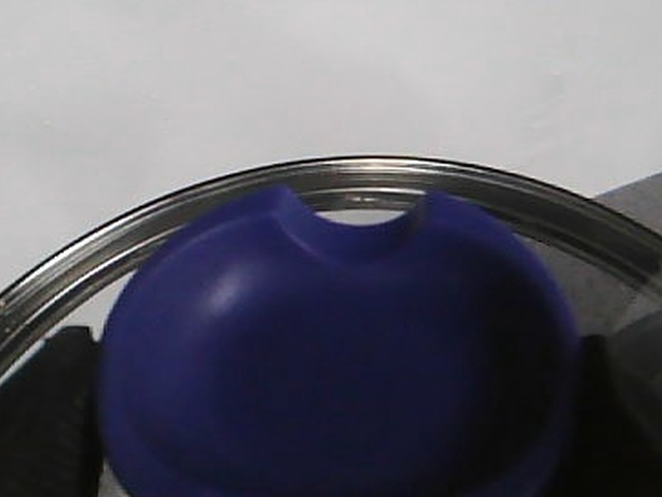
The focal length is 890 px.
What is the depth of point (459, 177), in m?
0.206
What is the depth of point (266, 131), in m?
0.419
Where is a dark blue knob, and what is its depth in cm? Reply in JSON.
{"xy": [342, 395], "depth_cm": 11.6}
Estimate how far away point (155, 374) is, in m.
0.115
